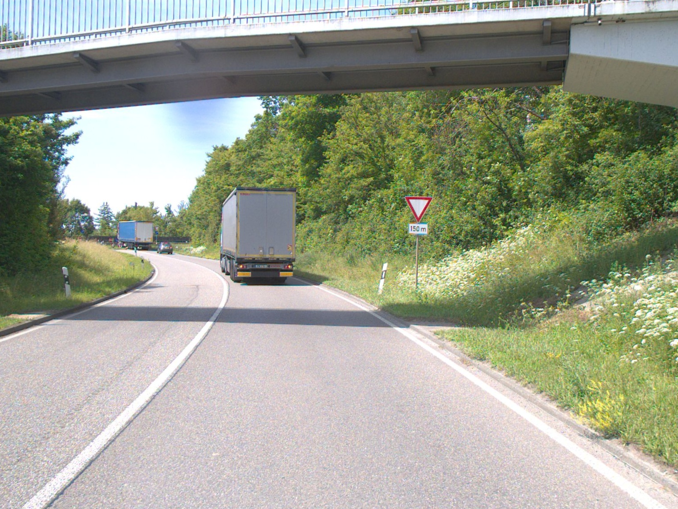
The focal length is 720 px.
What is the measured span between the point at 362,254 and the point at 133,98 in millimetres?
23179

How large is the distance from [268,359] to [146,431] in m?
4.14

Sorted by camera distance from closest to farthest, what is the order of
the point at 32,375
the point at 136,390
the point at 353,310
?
1. the point at 136,390
2. the point at 32,375
3. the point at 353,310

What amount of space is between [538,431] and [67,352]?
7.58 meters

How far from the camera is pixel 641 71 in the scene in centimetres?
1274

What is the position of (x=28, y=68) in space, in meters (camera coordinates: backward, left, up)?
(-15.17, 6.56, 3.75)

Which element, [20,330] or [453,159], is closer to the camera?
[20,330]

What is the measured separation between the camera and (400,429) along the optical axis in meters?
6.26

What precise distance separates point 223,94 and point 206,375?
9.01m

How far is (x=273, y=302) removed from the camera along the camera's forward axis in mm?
21083

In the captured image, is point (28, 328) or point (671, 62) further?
point (28, 328)

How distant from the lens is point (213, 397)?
7.66 metres

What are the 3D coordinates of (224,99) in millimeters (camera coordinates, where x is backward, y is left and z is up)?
(-16483, 2625, 3381)

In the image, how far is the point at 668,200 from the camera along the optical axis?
699 inches

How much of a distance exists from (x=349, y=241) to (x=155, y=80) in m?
30.7

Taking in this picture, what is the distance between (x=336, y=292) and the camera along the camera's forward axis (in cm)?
2558

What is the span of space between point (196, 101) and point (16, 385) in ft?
31.9

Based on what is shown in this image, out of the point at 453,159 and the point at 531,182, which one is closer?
the point at 531,182

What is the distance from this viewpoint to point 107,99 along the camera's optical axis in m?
17.1

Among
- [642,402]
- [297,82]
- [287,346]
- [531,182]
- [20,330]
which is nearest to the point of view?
[642,402]

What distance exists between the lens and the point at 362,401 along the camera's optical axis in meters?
7.39

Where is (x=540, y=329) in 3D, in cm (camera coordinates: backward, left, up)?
(-1281, -355, -126)

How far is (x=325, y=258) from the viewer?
47885 millimetres
